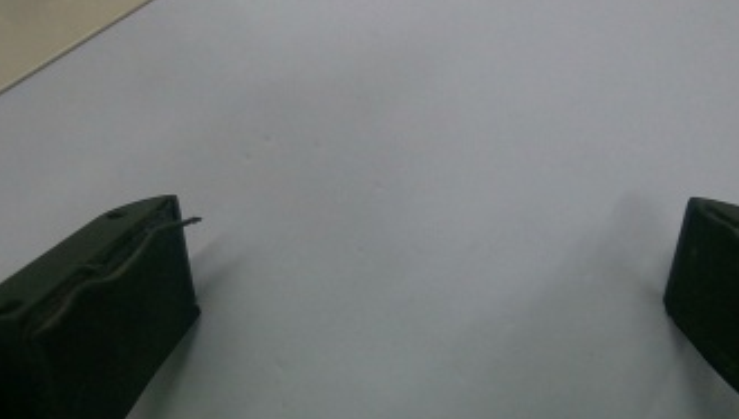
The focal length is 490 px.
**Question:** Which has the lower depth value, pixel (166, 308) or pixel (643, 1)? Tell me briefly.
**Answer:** Pixel (166, 308), I think.

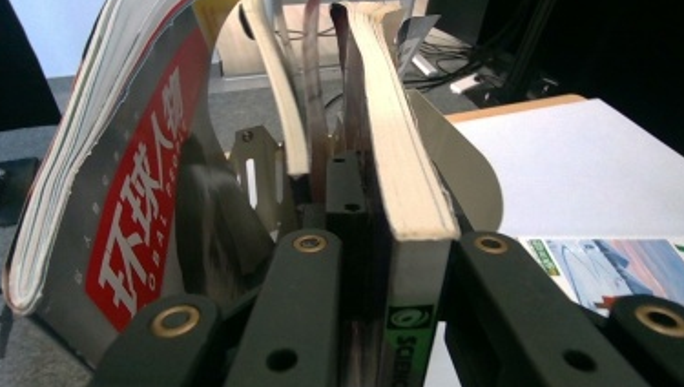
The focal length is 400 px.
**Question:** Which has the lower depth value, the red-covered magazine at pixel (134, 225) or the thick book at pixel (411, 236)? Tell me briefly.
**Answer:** The thick book, I think.

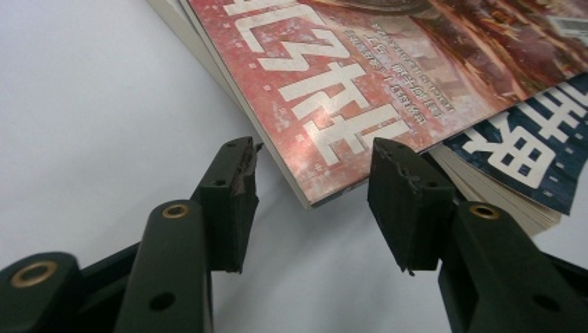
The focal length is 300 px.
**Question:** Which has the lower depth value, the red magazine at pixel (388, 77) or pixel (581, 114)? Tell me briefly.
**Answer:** The red magazine at pixel (388, 77), I think.

